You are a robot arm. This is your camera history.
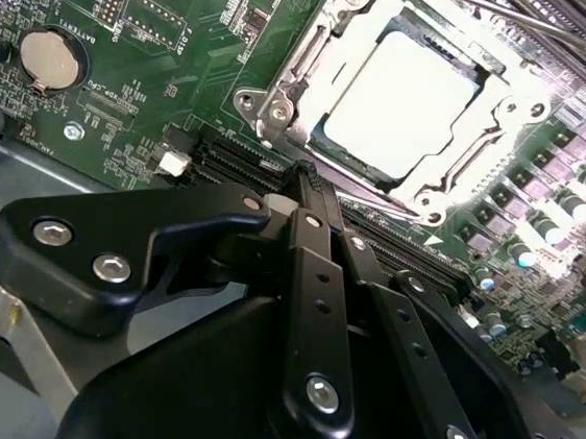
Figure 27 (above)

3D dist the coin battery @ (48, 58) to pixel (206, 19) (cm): 6
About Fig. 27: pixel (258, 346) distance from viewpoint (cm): 8
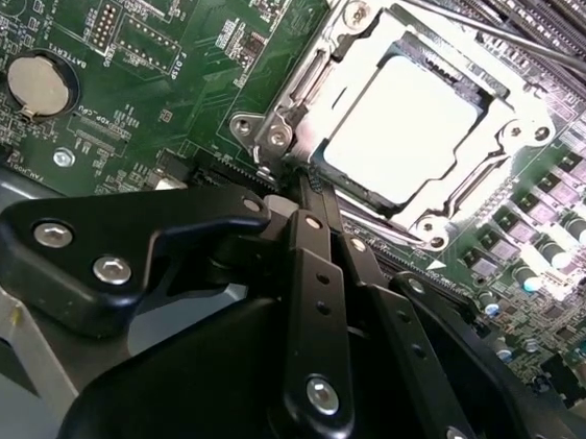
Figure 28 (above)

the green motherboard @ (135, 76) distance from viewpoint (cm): 14
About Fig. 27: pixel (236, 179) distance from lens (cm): 17
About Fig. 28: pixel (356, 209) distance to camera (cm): 17
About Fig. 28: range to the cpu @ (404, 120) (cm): 14
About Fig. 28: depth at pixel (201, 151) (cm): 15
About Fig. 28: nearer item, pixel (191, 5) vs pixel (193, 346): pixel (193, 346)
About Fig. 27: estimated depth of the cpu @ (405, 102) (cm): 15
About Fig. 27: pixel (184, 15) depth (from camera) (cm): 14
